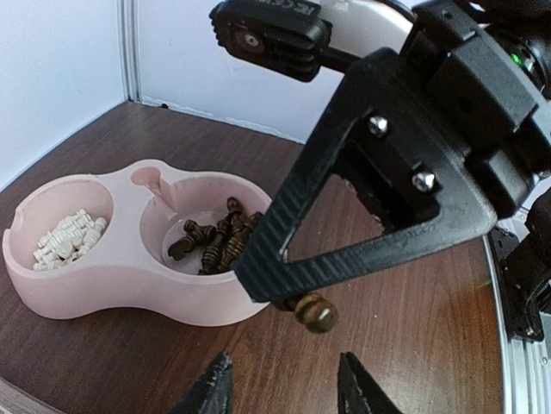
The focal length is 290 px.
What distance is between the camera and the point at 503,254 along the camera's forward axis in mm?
342

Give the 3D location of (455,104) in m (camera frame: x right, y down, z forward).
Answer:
(0.050, -0.032, 0.070)

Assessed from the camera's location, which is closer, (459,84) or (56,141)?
(459,84)

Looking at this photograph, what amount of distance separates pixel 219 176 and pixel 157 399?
221 mm

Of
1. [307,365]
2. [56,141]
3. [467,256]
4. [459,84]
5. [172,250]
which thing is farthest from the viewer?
[56,141]

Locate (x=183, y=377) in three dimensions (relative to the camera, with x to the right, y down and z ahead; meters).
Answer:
(-0.080, 0.130, 0.199)

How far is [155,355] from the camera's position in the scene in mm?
207

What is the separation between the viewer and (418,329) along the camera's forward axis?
10.17 inches

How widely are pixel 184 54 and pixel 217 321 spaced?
495 mm

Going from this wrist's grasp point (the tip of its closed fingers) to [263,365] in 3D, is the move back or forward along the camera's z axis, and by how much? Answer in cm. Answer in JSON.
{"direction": "forward", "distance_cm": 12.5}

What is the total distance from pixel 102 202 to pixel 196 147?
185 mm

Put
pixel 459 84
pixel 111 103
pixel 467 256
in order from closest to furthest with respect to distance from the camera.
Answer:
1. pixel 459 84
2. pixel 467 256
3. pixel 111 103

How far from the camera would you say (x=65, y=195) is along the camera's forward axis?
0.26 meters

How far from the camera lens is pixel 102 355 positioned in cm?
19.4

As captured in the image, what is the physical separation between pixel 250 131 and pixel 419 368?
1.372 ft

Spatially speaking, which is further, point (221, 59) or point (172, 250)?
point (221, 59)

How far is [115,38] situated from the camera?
44.6cm

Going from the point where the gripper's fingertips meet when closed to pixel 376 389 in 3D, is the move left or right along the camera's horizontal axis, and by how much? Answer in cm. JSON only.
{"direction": "right", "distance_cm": 2.4}

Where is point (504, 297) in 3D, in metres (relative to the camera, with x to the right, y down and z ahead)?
(0.286, 0.106, 0.290)

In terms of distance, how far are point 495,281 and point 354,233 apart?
21.6 cm

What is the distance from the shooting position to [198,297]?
215 millimetres

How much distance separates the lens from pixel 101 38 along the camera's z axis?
413 mm

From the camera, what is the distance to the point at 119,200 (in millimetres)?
253

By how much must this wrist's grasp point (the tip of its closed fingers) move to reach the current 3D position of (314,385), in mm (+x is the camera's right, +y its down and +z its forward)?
(25, 87, 118)

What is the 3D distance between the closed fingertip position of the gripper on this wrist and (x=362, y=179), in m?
0.08

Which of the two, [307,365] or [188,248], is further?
[188,248]

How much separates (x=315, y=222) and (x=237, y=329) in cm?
16.1
